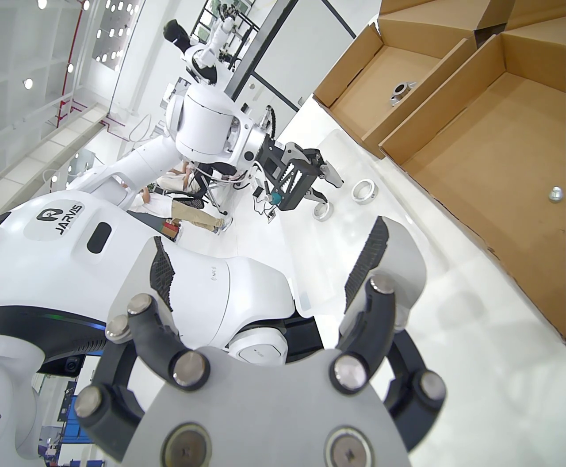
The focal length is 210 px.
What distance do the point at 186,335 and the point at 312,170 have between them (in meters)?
0.406

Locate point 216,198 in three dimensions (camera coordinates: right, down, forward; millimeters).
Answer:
(-946, -466, 3502)

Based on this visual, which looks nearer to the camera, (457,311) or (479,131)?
(457,311)

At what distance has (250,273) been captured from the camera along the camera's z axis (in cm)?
51.9

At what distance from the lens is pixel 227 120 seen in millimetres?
313

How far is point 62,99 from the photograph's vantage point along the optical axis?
5.130 m

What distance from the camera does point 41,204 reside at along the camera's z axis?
1.088 ft

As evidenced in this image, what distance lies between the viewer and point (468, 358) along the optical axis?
21.9 cm

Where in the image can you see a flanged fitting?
(400, 93)

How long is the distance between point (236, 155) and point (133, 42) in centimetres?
739.0

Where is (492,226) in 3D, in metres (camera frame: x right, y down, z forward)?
(0.267, -0.001, 0.235)

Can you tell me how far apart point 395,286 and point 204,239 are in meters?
3.626

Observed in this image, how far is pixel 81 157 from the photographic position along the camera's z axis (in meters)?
5.550

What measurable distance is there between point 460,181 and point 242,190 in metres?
2.615

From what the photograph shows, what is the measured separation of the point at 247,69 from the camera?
2.652 ft

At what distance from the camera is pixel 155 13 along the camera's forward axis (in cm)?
466.3

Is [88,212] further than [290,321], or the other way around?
[290,321]

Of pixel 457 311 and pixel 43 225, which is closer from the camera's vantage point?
pixel 457 311
